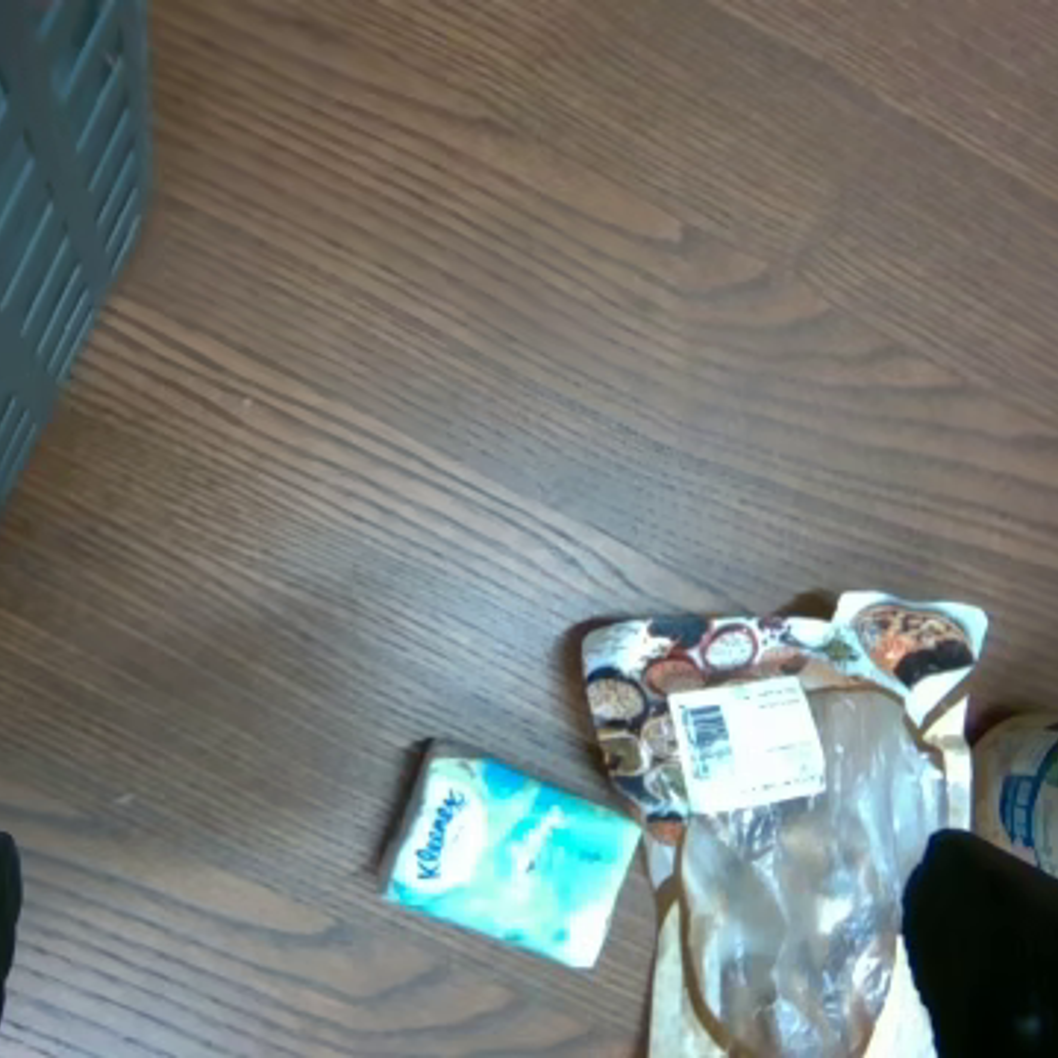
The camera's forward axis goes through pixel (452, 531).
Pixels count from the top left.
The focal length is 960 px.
What is the 3D position of the glossy teal tissue pack relative to the camera, given as x, y, z in millimeters with axes x right, y down, z forward?
(19, 104, 309)

